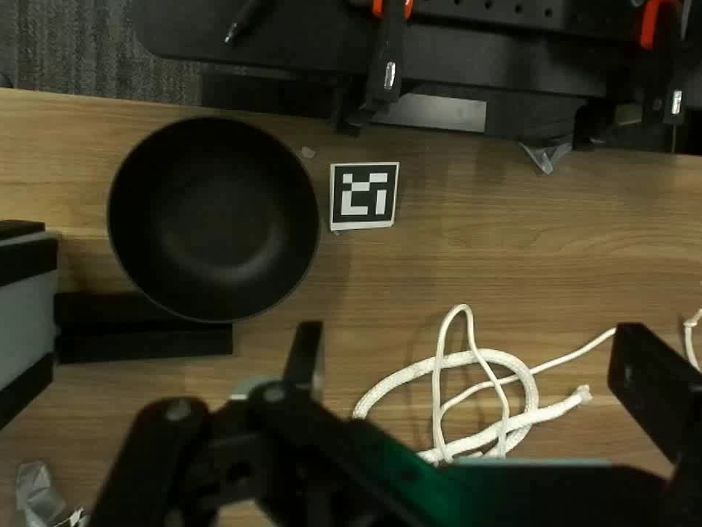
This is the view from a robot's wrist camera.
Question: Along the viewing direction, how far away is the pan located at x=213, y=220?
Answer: 20.4 in

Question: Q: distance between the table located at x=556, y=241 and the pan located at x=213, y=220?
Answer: 14.2 in

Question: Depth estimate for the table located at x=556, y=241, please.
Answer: 22.7 in

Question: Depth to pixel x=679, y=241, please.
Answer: 23.6 in

